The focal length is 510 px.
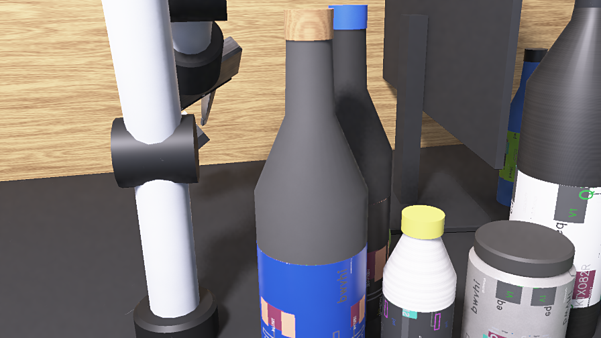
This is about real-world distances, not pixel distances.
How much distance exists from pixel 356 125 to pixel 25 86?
0.723 meters

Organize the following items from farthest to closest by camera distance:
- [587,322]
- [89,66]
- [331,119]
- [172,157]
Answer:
[89,66] → [587,322] → [172,157] → [331,119]

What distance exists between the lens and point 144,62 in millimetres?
371

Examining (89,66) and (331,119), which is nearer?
(331,119)

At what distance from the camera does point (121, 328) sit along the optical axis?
0.505m

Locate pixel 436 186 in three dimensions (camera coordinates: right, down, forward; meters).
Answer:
(0.221, 0.029, 0.829)

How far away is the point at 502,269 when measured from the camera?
38.0 centimetres

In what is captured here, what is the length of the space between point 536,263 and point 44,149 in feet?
2.783

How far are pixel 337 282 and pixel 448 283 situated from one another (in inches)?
3.55

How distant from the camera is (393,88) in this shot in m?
1.023

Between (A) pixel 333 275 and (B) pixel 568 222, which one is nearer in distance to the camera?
(A) pixel 333 275

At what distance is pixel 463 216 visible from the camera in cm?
71.8

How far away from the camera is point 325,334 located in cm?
33.4

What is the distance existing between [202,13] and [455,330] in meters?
0.380

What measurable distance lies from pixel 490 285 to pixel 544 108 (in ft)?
0.504

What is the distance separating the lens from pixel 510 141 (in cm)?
74.7

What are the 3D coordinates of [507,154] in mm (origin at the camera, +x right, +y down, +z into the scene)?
(307, -21, 757)

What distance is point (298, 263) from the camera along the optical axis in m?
0.318

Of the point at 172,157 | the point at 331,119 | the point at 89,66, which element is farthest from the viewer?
the point at 89,66

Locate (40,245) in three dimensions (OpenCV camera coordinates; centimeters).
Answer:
(-34.7, 10.1, 68.1)

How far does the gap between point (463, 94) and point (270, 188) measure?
324mm

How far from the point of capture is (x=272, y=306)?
0.339m
